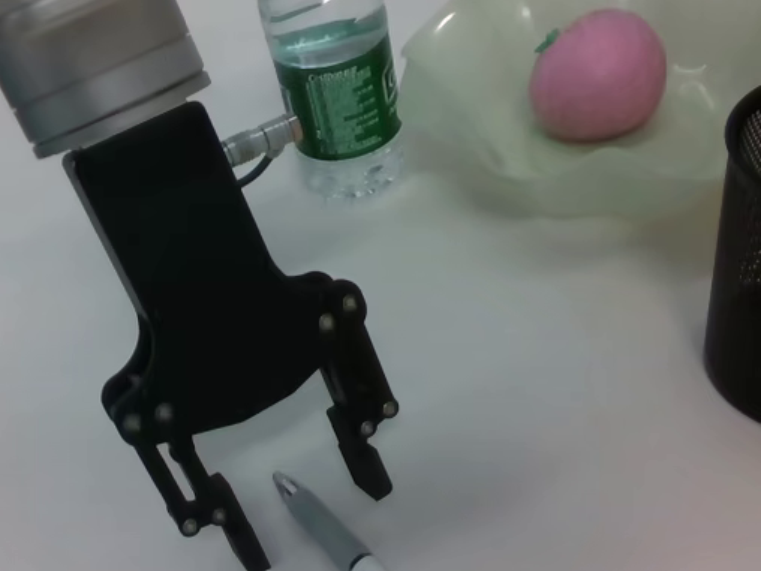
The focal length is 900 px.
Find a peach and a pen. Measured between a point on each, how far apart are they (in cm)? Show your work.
Peach: at (596, 75), depth: about 43.8 cm
Pen: at (357, 567), depth: about 31.1 cm
Offset across the image: about 23.5 cm
Depth offset = 43.8 - 31.1 = 12.7 cm
Total distance = sqrt(offset across the image^2 + depth offset^2) = sqrt(23.5^2 + 12.7^2) = 26.7 cm
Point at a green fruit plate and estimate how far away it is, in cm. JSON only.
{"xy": [475, 113], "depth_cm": 49.7}
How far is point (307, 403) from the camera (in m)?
0.385
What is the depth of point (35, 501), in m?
0.379
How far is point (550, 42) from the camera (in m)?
0.461
